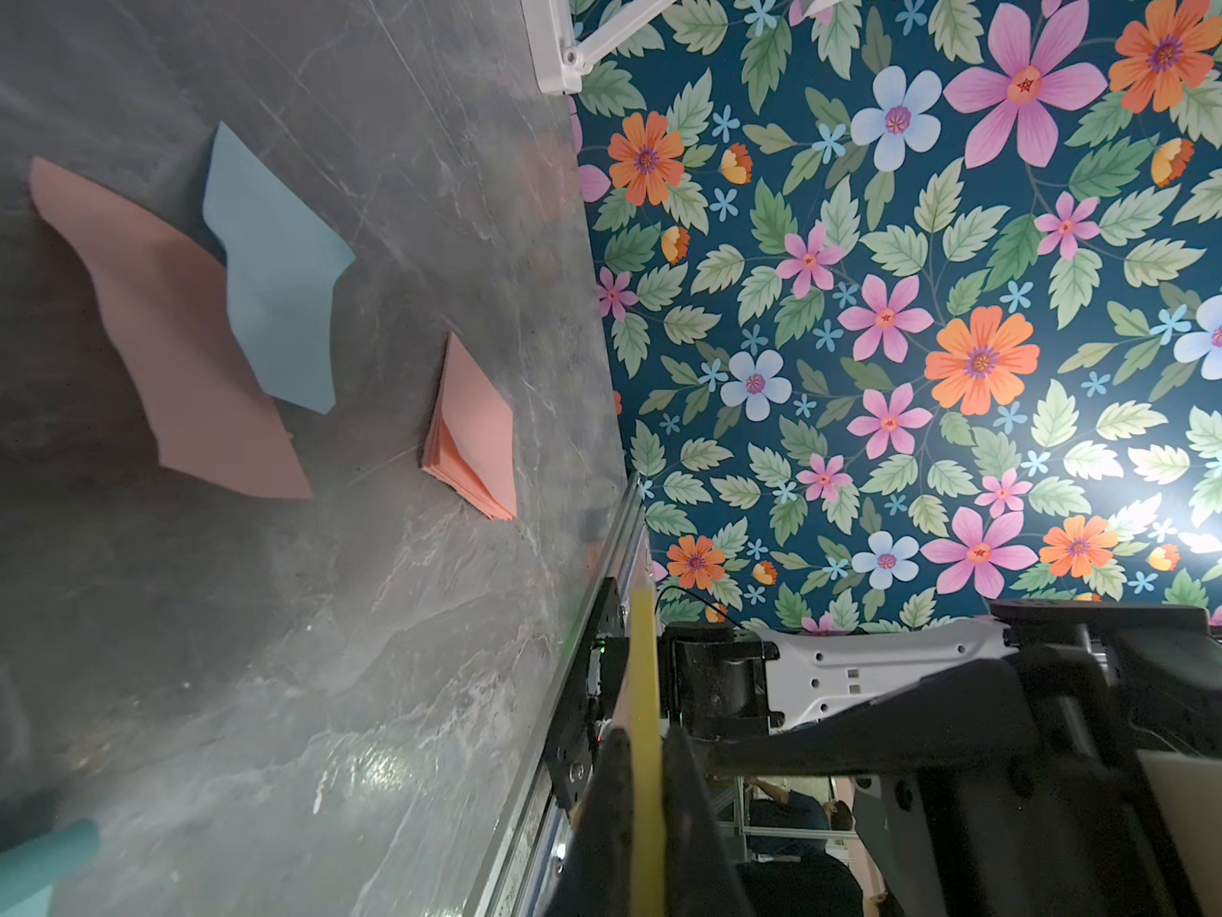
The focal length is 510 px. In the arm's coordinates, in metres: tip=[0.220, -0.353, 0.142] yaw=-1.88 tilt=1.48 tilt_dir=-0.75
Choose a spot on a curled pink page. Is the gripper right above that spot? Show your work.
Curled pink page: at (214, 418)
Where the gripper would land: (100, 774)
Error right in the image ≈ -0.022 m, ignoring height (the point only appears right of the landing spot because of the viewpoint)
Error up in the image ≈ 0.081 m
Image right, in the arm's axes = (cos(yaw), sin(yaw)) = (cos(-1.88), sin(-1.88)) = (-0.304, -0.953)
Image up, in the arm's axes = (-sin(yaw), cos(yaw)) = (0.953, -0.304)
Move = error right * image right + error up * image up = -0.022 * (-0.304, -0.953) + 0.081 * (0.953, -0.304) = (0.084, -0.004) m
Target = tip + move = (0.220, -0.353) + (0.084, -0.004) = (0.304, -0.357) m
Distance to move = sqrt(0.084^2 + (-0.004)^2) = 0.084 m
Lined up (within 0.02 m)? 0.084 >= 0.02, so no
